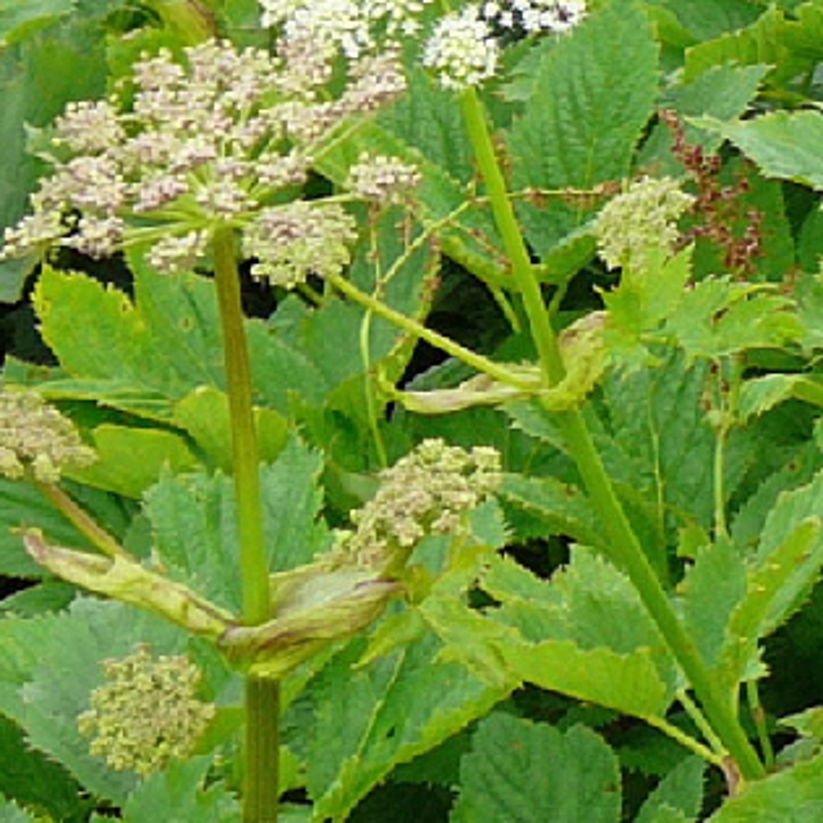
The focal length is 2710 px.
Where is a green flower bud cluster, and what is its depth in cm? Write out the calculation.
Pixel: (421, 500)
Edge pixels: (338, 557), (495, 450)
Size in the image = sqrt((495 - 338)^2 + (557 - 450)^2) = 190 px
Actual size: about 6.1 cm
Distance from the camera = focal length * actual size / size in the image = 2710 * 6.1 / 190 = 87.0 cm
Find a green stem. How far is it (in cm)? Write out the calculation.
Pixel: (591, 455)
Edge pixels: (461, 95), (743, 774)
Size in the image = sqrt((743 - 461)^2 + (774 - 95)^2) = 735 px
Actual size: about 25.1 cm
Distance from the camera = focal length * actual size / size in the image = 2710 * 25.1 / 735 = 92.5 cm
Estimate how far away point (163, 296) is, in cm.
125.9
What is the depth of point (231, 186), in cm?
82.2
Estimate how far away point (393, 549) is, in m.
0.88
